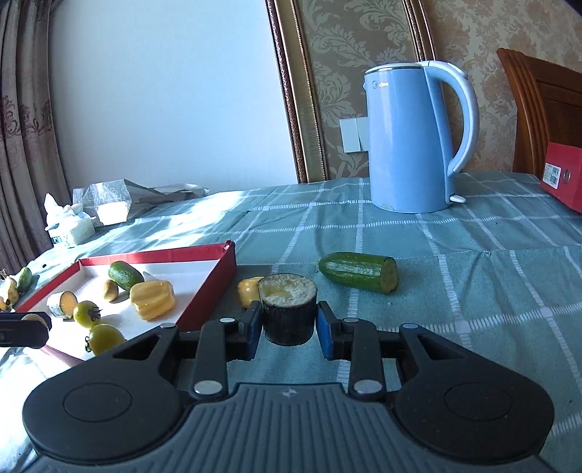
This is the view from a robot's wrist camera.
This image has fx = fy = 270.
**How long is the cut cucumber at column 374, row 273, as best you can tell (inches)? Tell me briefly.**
around 3.1 in

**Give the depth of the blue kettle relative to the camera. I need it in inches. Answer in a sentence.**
It's 14.3 in away.

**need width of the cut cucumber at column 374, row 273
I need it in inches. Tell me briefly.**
Roughly 1.2 in.

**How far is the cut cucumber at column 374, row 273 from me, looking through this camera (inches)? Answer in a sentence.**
The depth is 8.8 in.

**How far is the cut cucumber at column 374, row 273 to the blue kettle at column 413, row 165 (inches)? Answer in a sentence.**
That's roughly 9.0 in.

